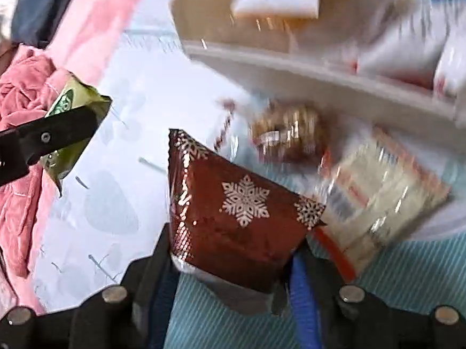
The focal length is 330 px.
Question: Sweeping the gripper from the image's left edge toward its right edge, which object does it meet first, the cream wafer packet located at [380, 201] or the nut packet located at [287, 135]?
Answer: the nut packet

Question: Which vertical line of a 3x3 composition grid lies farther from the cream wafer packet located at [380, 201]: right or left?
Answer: left

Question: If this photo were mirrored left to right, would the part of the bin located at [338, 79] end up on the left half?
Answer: yes

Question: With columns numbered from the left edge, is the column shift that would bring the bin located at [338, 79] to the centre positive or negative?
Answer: negative

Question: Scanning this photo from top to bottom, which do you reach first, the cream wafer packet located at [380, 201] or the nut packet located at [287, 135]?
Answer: the nut packet

